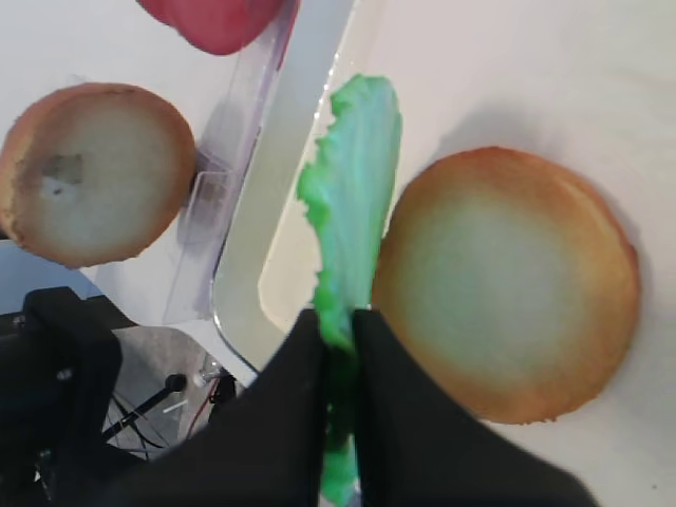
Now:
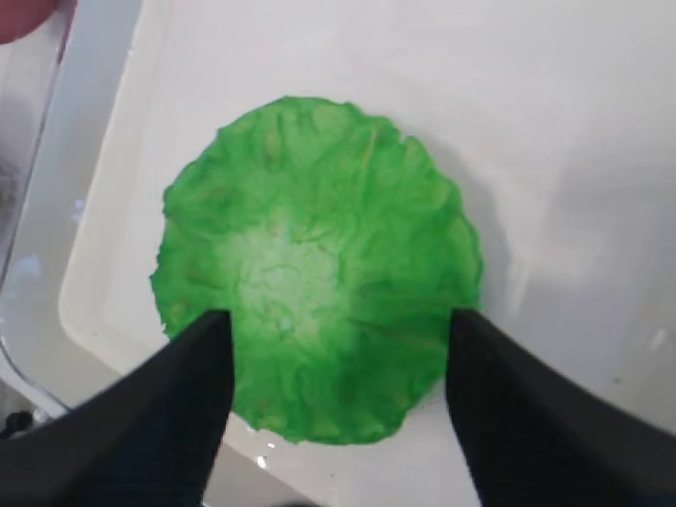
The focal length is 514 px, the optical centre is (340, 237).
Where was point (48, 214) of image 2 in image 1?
[257, 208]
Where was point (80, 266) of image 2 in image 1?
[280, 256]
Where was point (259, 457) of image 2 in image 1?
hidden
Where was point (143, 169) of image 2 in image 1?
hidden
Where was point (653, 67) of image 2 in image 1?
out of view
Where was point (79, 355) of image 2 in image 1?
[276, 337]
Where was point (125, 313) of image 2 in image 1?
hidden
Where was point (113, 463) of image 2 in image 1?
on the gripper
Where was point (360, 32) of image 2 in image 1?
[591, 27]
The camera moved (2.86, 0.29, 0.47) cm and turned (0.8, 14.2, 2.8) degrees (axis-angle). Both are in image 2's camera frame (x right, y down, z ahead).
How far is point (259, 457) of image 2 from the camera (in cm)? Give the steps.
In image 1: hidden, so can't triangulate
Depth ≈ 21.7 cm
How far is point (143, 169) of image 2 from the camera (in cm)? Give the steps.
In image 1: hidden, so can't triangulate
Depth ≈ 23.4 cm
